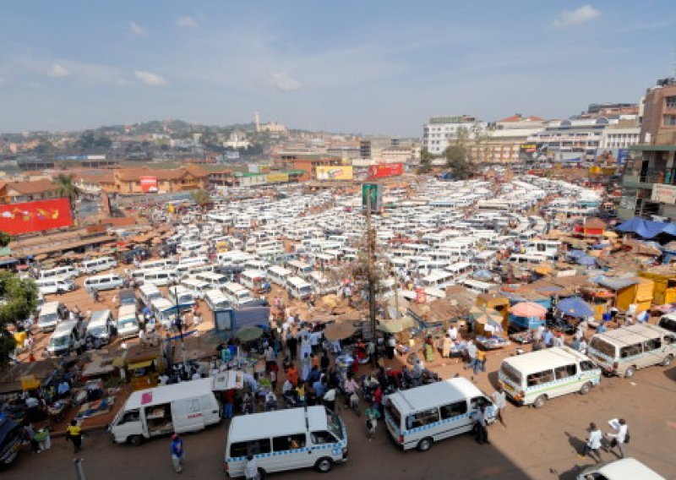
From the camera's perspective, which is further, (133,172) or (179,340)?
(133,172)

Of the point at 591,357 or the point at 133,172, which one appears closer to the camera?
the point at 591,357

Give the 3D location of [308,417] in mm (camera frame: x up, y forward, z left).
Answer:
(-4163, 9211, 705)

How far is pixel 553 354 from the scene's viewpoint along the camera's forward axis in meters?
11.4

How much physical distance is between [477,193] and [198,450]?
184 ft

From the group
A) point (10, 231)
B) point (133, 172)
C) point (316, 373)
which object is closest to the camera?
point (316, 373)

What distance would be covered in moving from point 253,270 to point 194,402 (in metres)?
17.6

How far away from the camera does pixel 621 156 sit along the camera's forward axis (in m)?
63.7

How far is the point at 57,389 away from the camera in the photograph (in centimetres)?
1270

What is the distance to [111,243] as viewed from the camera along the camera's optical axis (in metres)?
38.3

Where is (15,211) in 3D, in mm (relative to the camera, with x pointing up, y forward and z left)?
(2514, 34781, 28624)

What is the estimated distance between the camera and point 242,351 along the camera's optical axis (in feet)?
50.9

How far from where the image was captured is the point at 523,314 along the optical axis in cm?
1452

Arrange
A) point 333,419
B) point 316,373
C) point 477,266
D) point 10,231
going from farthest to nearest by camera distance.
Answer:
point 10,231 > point 477,266 > point 316,373 > point 333,419

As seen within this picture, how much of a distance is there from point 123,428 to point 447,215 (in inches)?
1543

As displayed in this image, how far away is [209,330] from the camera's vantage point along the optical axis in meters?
17.2

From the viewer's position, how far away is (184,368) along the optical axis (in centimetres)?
1327

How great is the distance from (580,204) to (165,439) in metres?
45.3

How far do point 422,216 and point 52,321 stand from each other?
34.1 metres

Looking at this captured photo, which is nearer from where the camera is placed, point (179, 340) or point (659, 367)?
point (659, 367)

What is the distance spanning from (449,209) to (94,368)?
41955 mm

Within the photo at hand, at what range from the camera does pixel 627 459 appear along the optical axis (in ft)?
24.3

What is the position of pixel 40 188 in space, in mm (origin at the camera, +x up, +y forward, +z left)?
(7190, 55094, 41776)
